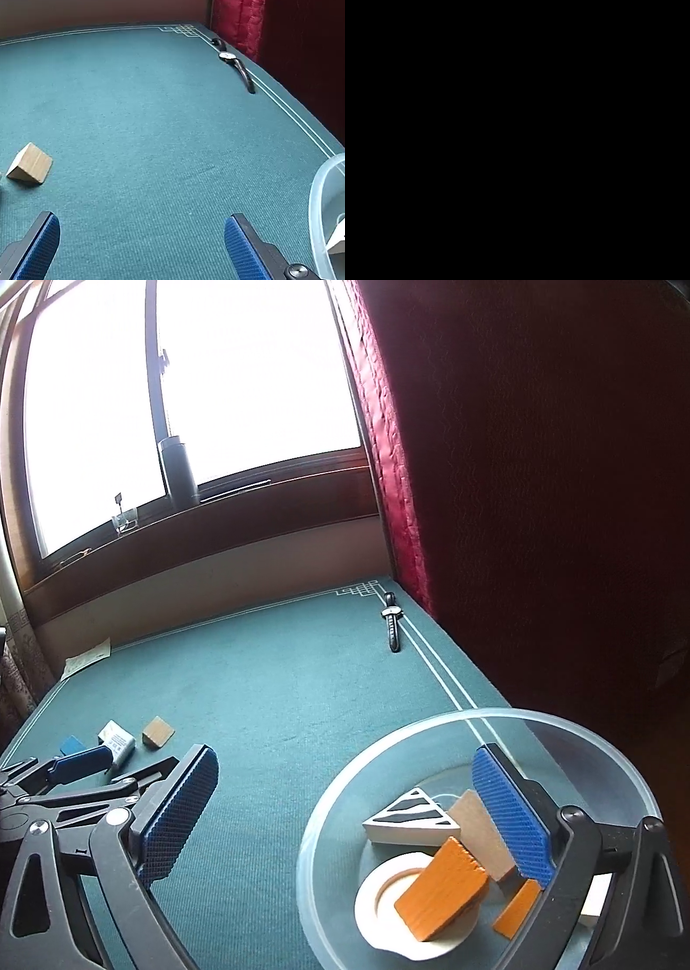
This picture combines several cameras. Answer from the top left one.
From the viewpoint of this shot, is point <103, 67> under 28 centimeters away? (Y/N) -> N
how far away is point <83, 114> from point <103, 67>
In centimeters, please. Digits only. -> 11.5
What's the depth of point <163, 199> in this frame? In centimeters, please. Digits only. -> 21.9
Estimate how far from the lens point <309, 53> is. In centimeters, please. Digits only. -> 48.1
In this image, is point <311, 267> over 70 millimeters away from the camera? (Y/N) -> Y
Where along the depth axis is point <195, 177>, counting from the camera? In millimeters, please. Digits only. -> 243
